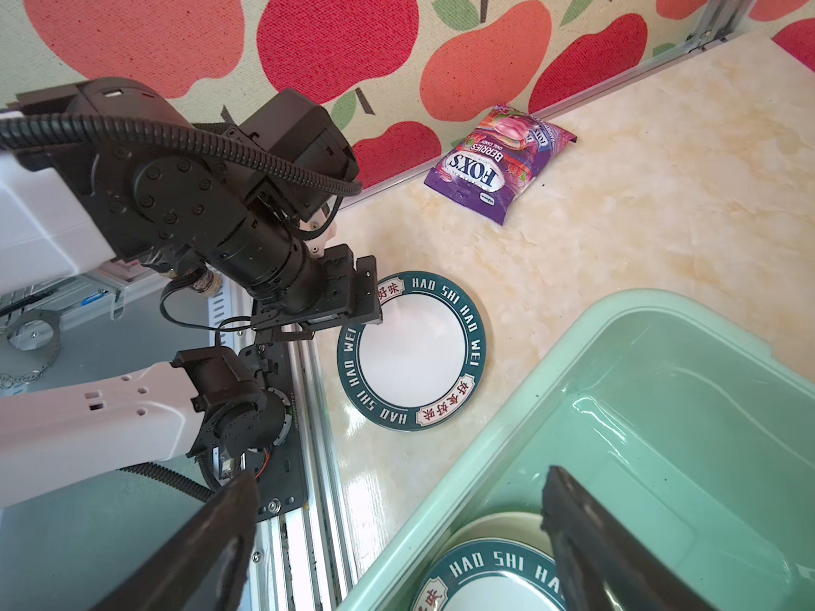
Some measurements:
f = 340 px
- fingertips to the lettered plate at (412, 361): 320 mm
